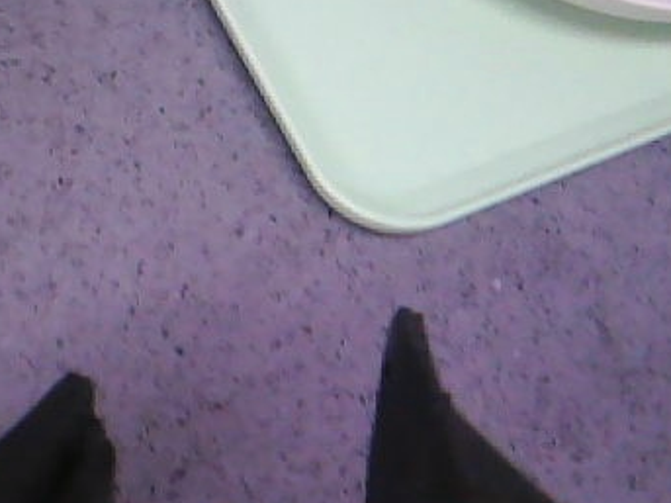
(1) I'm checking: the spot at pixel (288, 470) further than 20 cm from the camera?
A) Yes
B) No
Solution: A) Yes
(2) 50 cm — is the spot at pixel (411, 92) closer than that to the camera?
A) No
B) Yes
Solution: B) Yes
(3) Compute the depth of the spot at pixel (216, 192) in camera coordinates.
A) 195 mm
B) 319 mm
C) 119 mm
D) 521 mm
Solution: B) 319 mm
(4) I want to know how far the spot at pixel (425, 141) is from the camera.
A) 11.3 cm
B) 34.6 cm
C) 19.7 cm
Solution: B) 34.6 cm
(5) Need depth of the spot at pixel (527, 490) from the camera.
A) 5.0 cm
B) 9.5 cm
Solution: B) 9.5 cm
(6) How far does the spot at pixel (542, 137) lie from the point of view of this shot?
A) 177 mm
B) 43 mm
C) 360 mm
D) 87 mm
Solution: C) 360 mm
